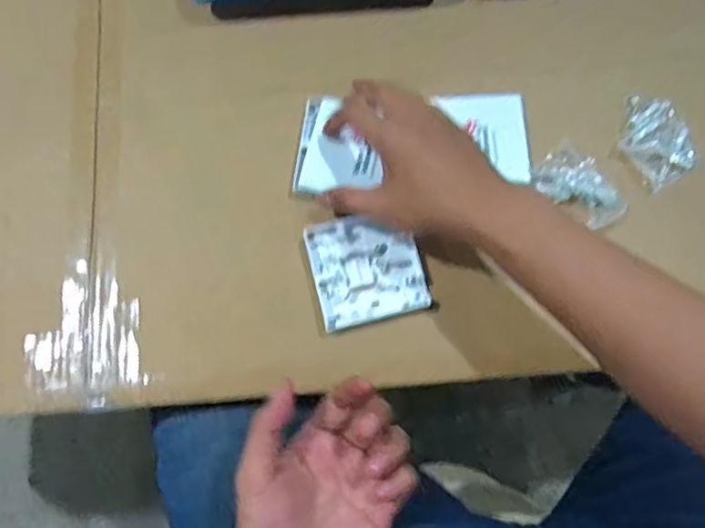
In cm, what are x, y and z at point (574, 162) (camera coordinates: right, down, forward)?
(18.9, -8.7, 51.6)

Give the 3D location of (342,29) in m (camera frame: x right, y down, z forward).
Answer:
(-0.010, -0.216, 0.557)

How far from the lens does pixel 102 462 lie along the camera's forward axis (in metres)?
1.158

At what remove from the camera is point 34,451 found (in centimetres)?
116.3

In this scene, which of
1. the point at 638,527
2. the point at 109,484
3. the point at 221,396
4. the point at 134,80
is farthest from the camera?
the point at 109,484

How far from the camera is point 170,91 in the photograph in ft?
1.783

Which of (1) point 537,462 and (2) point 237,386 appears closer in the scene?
(2) point 237,386

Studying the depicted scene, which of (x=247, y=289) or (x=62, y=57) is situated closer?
(x=247, y=289)

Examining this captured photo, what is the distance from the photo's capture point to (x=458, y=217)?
1.357 ft

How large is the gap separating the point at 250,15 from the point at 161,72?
0.098m

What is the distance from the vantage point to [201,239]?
0.514 m

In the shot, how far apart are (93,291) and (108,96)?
17.8 cm

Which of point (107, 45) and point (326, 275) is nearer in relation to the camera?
point (326, 275)

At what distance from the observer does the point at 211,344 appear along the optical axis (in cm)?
50.1

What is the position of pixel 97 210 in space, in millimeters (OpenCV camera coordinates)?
(-222, -46, 526)

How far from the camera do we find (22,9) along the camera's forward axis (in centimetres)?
58.0

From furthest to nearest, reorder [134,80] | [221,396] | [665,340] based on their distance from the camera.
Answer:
[134,80]
[221,396]
[665,340]

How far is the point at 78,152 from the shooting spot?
1.769ft

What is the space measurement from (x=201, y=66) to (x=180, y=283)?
0.657 ft

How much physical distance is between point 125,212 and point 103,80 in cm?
13.1

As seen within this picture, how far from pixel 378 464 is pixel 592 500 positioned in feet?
0.687

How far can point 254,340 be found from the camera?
1.641 feet

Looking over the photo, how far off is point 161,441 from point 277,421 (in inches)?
8.10
